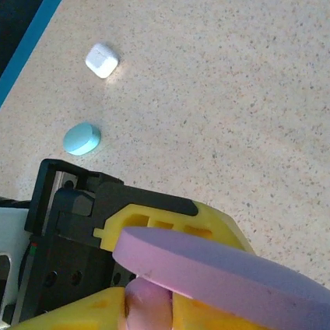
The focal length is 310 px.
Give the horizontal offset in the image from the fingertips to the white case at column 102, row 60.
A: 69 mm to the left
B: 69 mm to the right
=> A
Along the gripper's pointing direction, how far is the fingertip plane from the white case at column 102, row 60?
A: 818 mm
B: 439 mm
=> B
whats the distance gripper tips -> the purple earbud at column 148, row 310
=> 2 mm
